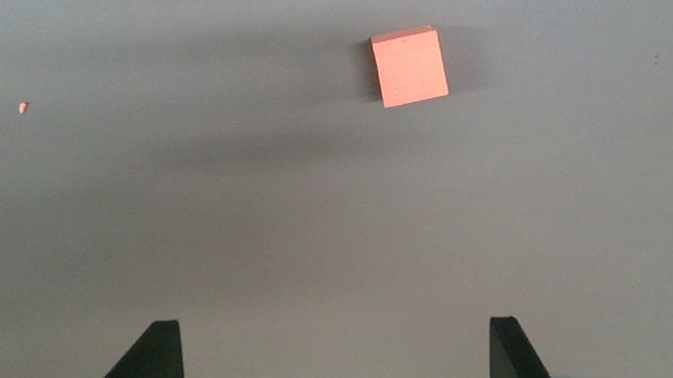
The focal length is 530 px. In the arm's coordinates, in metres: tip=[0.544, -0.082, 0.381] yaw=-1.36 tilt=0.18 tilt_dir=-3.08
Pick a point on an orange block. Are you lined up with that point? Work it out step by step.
Orange block: at (408, 56)
Going straight down, the gripper lands at: (366, 85)
Offset right in the picture ≈ 0.040 m
Offset up in the picture ≈ 0.038 m
Picture right, in the arm's axes = (cos(yaw), sin(yaw)) = (cos(-1.36), sin(-1.36)) = (0.209, -0.978)
Picture up, in the arm's axes = (-sin(yaw), cos(yaw)) = (0.978, 0.209)
Move = offset right × picture right + offset up × picture up = 0.040 × (0.209, -0.978) + 0.038 × (0.978, 0.209) = (0.046, -0.031) m
Target = tip + move = (0.544, -0.082) + (0.046, -0.031) = (0.590, -0.113) m
Distance to move = √(0.046² + (-0.031)²) = 0.055 m
Lined up (within 0.02 m)? 0.055 ≥ 0.02, so no
